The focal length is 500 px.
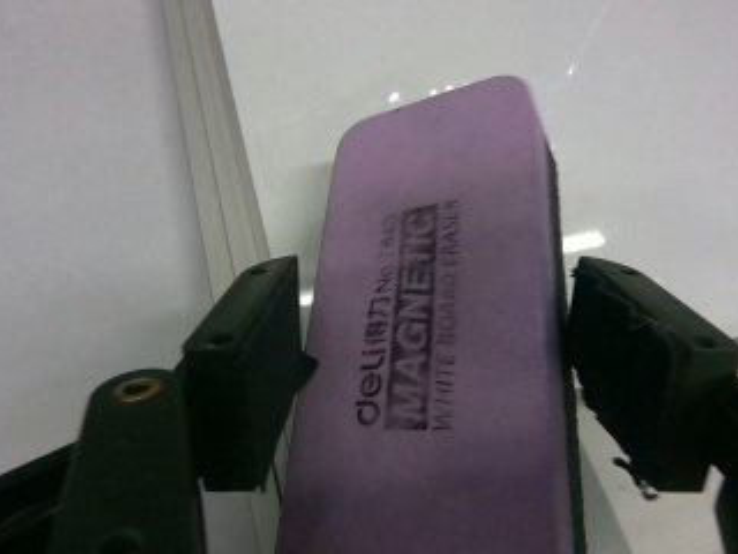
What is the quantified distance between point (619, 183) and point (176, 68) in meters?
0.153

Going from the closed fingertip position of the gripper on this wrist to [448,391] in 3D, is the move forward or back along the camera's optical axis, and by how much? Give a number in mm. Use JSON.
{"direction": "back", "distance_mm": 27}

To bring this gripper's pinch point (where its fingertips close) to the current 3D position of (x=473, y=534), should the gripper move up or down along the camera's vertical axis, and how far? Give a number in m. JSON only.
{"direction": "down", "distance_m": 0.031}

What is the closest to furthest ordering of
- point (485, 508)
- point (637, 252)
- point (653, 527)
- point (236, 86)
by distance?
point (485, 508)
point (653, 527)
point (637, 252)
point (236, 86)

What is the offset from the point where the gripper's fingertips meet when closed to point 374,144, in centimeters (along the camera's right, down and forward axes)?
(-1.3, -4.2, 1.6)

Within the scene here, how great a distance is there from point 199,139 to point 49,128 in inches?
2.01

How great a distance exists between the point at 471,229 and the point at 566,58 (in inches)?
4.88

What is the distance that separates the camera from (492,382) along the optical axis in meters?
0.083

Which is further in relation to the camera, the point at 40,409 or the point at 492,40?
the point at 492,40

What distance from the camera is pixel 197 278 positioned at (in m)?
0.146

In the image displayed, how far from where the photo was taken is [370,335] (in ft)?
0.319

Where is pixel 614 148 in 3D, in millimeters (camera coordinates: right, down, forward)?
(83, -43, 166)

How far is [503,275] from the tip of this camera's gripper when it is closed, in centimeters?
2.6

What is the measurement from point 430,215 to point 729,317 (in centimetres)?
10.4

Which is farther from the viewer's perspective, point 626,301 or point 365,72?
point 365,72

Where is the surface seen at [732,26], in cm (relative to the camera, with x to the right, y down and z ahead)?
(14.6, -10.1, 19.4)

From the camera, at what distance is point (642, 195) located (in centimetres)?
15.8

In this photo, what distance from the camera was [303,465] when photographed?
0.093 metres

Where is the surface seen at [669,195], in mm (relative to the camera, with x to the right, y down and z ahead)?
(99, -27, 159)

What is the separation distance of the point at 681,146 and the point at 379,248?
12.8 centimetres

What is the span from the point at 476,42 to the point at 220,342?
0.521 ft

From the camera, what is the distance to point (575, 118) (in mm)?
170

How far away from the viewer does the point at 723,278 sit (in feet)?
0.482

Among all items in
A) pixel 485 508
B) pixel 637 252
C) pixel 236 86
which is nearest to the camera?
pixel 485 508

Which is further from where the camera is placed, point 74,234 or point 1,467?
point 74,234

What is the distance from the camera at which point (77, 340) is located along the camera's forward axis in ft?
0.453

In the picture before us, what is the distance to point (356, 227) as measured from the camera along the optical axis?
115 mm
